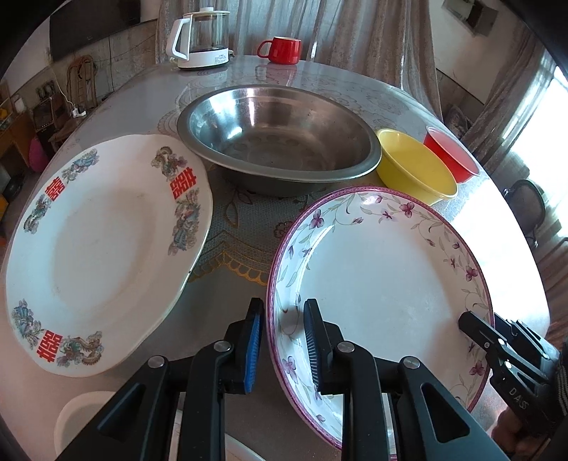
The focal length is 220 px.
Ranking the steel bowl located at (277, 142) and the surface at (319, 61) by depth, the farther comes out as the surface at (319, 61).
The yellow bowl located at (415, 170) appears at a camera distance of 231 mm.
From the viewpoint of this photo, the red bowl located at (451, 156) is 207 mm away.
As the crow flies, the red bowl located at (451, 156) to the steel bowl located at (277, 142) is 231 mm.
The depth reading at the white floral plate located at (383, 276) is 148 mm.
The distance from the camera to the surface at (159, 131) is 208 mm.
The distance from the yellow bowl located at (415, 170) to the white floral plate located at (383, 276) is 176 mm.
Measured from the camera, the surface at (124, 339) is 79 mm away.
